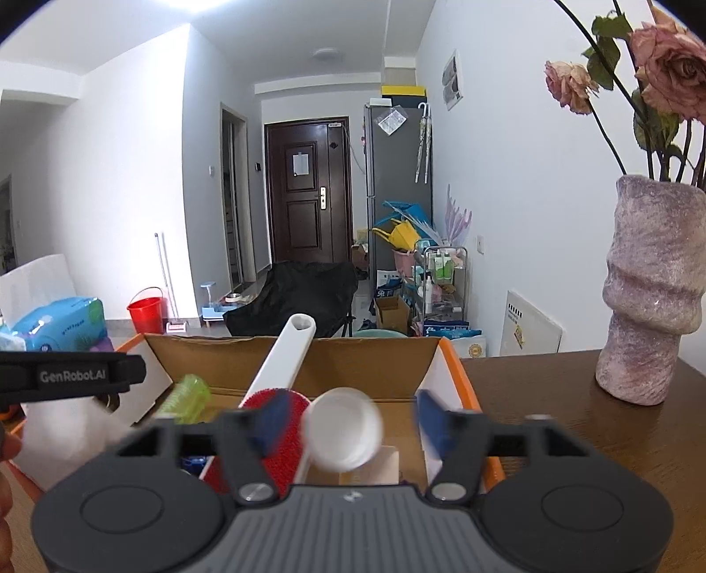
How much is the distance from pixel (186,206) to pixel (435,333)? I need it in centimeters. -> 209.1 cm
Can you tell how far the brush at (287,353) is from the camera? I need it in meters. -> Approximately 0.260 m.
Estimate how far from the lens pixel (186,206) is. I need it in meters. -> It's 2.255 m away.
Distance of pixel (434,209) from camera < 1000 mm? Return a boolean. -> false
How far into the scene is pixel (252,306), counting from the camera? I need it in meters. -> Estimated at 1.485 m.
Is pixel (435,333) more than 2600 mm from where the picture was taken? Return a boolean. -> false
